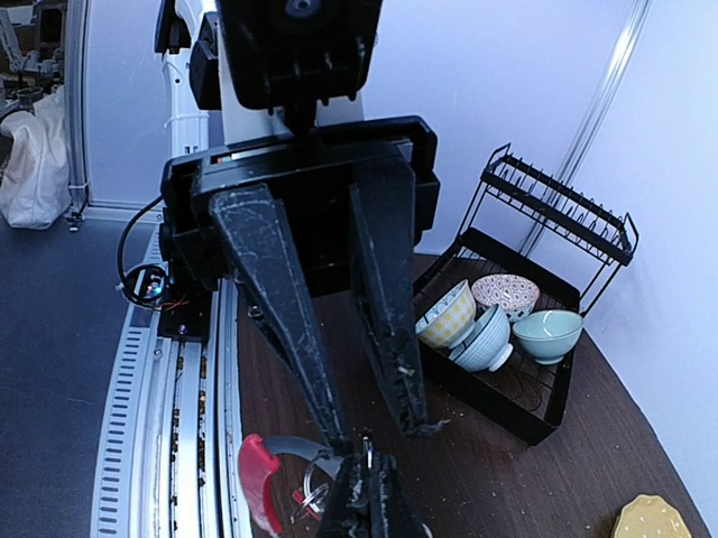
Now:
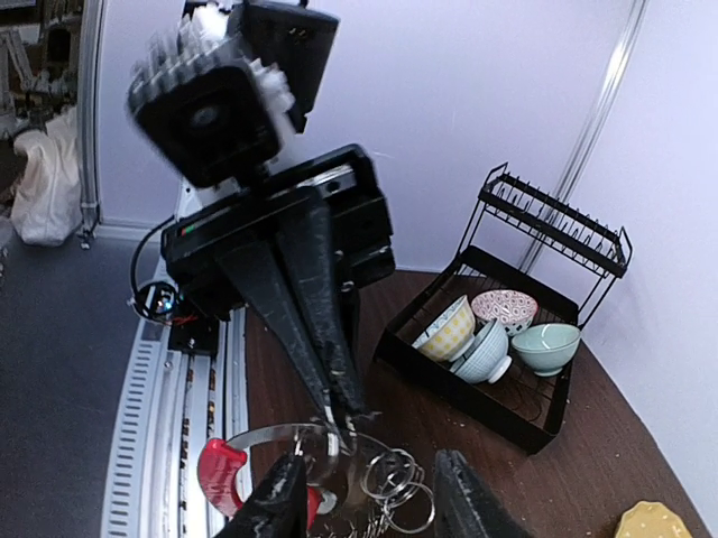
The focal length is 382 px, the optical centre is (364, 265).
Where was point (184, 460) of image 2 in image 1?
[174, 452]
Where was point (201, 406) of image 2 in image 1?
[192, 395]
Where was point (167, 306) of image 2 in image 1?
[157, 290]
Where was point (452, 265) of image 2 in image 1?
[452, 247]
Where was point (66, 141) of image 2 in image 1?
[54, 121]
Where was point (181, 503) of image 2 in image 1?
[171, 499]
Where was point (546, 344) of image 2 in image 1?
[548, 332]
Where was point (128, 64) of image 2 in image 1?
[117, 40]
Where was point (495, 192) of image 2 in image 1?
[497, 173]
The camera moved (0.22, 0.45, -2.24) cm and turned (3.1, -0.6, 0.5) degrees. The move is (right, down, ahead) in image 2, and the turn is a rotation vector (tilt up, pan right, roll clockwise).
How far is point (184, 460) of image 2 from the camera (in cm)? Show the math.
In image 1: (174, 452)
Lens distortion: too large to triangulate
Estimated depth ~ 34.4 cm
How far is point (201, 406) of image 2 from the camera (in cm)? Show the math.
In image 1: (192, 395)
Lens distortion: too large to triangulate
Estimated depth ~ 40.6 cm
